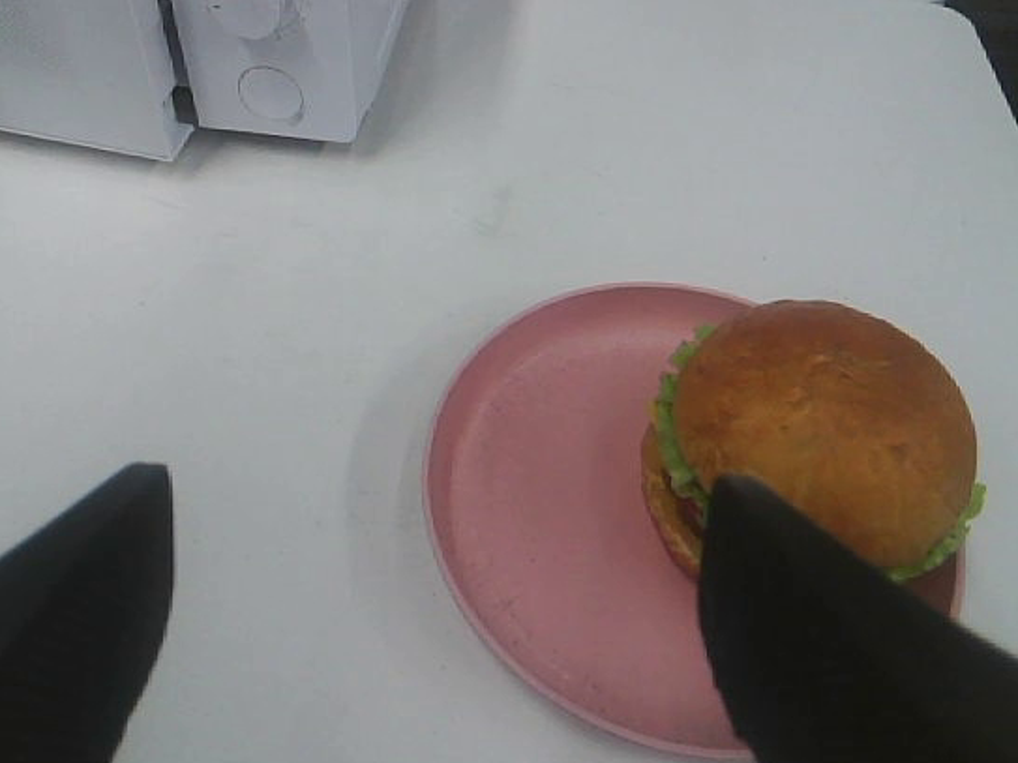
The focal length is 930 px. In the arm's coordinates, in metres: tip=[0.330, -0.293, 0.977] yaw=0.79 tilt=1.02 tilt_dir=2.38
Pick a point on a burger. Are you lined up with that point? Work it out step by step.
Burger: pixel (823, 428)
Spot straight below the gripper: below the picture
Gap right in the picture ~ 0.126 m
Gap up in the picture ~ 0.105 m
Picture right, in the arm's axes = (cos(yaw), sin(yaw)) = (cos(0.79), sin(0.79)) = (0.704, 0.710)
Picture up, in the arm's axes = (-sin(yaw), cos(yaw)) = (-0.710, 0.704)
Move = gap right * picture right + gap up * picture up = 0.126 * (0.704, 0.710) + 0.105 * (-0.710, 0.704) = (0.014, 0.163) m
Target = tip + move = (0.330, -0.293) + (0.014, 0.163) = (0.344, -0.130) m
Distance to move = sqrt(0.014**2 + 0.163**2) = 0.164 m
Lined up (within 0.02 m)? 0.164 >= 0.02, so no
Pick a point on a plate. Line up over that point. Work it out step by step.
Plate: pixel (561, 516)
Spot straight below the gripper: below the picture
Gap right in the picture ~ 0.048 m
Gap up in the picture ~ 0.114 m
Picture right, in the arm's axes = (cos(yaw), sin(yaw)) = (cos(0.79), sin(0.79)) = (0.704, 0.710)
Picture up, in the arm's axes = (-sin(yaw), cos(yaw)) = (-0.710, 0.704)
Move = gap right * picture right + gap up * picture up = 0.048 * (0.704, 0.710) + 0.114 * (-0.710, 0.704) = (-0.047, 0.114) m
Target = tip + move = (0.330, -0.293) + (-0.047, 0.114) = (0.283, -0.179) m
Distance to move = sqrt((-0.047)**2 + 0.114**2) = 0.123 m
Lined up already (within 0.02 m)? 0.123 >= 0.02, so no
